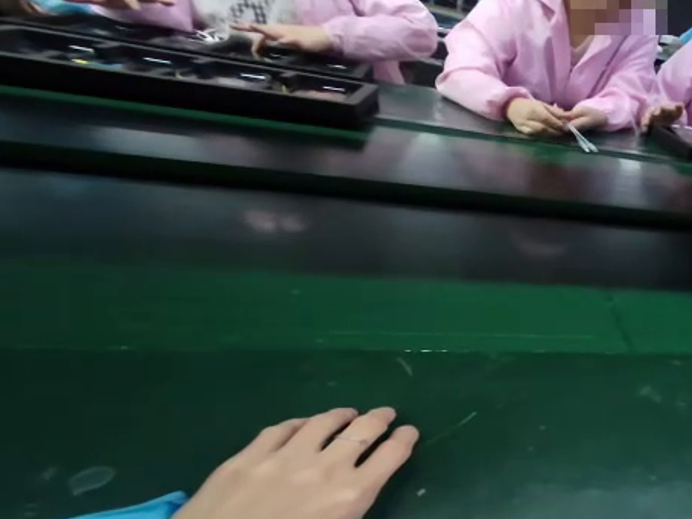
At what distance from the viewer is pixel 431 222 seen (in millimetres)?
1317

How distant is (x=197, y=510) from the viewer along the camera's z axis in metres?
0.218

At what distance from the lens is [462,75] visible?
3.316 ft

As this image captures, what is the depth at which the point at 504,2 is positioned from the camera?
984 mm

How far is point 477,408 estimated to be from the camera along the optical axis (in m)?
0.282

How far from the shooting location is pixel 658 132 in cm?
85.2

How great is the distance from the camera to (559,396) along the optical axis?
0.279 m

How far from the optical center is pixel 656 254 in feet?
3.884

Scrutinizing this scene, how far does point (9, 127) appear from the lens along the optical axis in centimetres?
138.8
